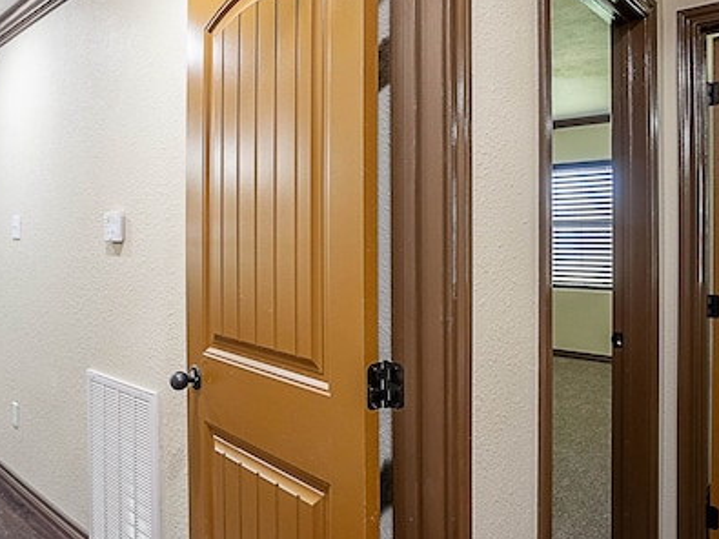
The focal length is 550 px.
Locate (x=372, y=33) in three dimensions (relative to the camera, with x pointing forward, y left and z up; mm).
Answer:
(1016, -26, 443)

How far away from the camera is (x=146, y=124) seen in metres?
1.93

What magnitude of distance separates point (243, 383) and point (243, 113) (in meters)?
0.64

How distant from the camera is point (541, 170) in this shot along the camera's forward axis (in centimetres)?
123

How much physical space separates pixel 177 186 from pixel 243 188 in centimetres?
56

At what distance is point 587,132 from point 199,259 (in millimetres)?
5025

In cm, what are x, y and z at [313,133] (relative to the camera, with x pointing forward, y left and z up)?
(112, 9, 28)

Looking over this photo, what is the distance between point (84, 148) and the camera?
2279mm

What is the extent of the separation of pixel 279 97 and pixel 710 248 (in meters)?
1.64

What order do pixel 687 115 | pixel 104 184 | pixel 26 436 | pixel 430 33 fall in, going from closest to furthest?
pixel 430 33 → pixel 687 115 → pixel 104 184 → pixel 26 436

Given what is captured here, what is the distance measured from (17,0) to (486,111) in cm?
257

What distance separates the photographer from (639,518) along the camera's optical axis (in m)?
1.87

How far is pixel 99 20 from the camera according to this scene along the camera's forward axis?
2177 millimetres

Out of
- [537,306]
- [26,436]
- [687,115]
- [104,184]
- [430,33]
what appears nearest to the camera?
[430,33]

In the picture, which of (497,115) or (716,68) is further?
(716,68)

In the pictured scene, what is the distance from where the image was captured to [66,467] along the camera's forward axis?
253cm

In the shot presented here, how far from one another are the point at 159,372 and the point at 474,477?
4.00 feet

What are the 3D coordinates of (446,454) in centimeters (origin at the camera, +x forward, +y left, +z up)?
(104, -17, -34)

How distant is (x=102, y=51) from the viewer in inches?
84.6

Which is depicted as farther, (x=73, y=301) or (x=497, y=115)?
(x=73, y=301)

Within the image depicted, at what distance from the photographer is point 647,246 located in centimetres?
175

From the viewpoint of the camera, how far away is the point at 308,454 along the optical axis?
3.88ft
